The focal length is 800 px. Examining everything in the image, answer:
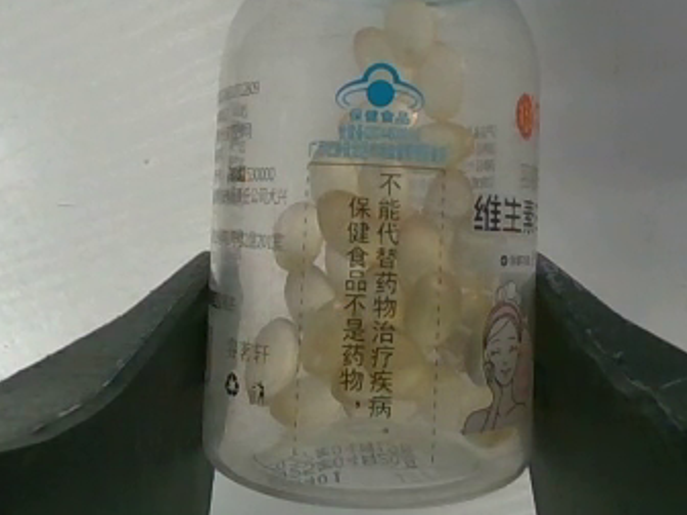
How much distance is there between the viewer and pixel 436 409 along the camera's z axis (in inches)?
4.18

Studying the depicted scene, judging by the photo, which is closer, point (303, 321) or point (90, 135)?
point (303, 321)

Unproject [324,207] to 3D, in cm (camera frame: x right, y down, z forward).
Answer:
(-0.2, -0.7, 10.6)

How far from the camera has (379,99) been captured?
10.5 centimetres

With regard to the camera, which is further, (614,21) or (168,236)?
(168,236)

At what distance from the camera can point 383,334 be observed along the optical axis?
0.345 feet

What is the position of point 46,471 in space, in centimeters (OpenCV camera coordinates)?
(-2.4, 1.7, 6.8)

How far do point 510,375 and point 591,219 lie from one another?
0.08 m

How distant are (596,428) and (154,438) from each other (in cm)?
5.1

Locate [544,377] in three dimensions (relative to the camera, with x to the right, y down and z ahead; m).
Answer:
(0.030, 0.017, 0.119)

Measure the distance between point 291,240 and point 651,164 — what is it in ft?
0.34

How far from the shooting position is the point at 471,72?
10.9cm

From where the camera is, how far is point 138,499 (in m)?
0.09

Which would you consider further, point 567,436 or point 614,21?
point 614,21

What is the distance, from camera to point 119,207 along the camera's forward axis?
20.8cm

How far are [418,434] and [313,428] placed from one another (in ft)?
0.04

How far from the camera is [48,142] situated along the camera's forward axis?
20.6 cm

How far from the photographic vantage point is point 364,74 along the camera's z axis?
10.5cm

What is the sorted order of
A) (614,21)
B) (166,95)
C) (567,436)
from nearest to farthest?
(567,436)
(614,21)
(166,95)

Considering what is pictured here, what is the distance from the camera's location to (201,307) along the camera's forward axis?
12.0cm

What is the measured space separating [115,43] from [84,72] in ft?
0.04

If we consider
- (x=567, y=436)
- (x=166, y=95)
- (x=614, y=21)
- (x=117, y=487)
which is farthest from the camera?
(x=166, y=95)
